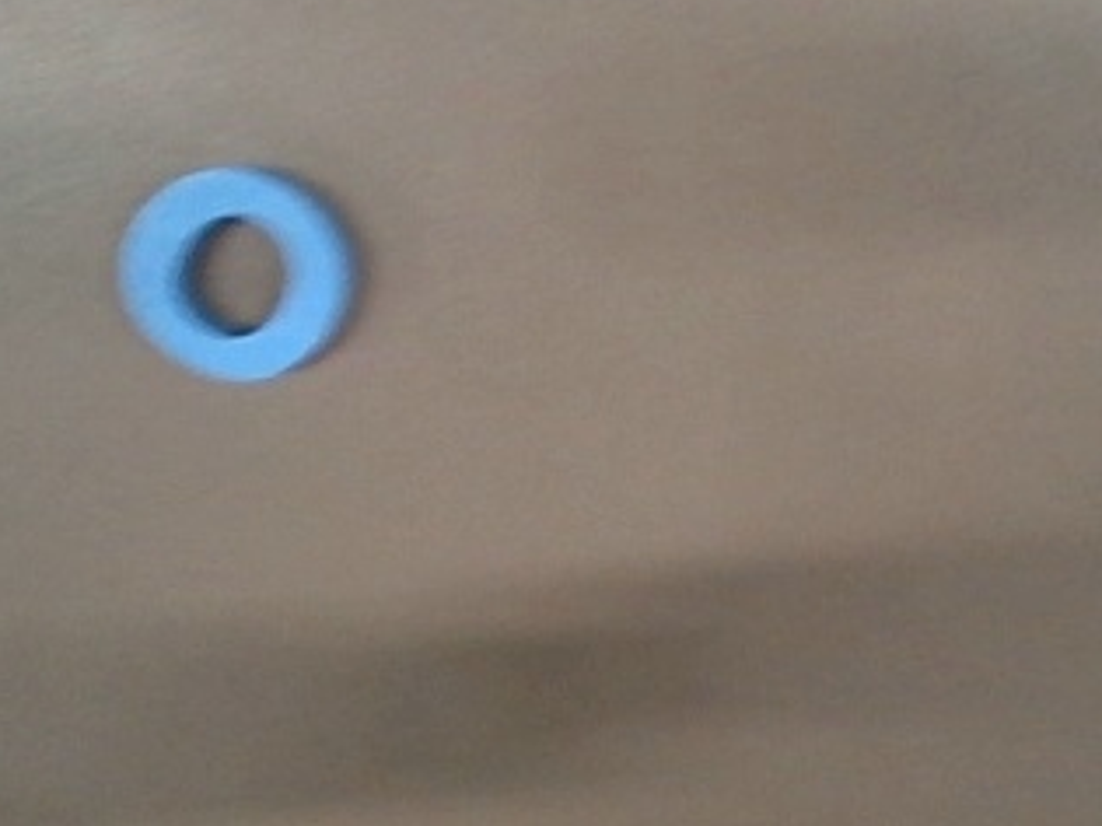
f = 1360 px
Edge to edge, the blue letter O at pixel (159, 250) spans 1.4 in.
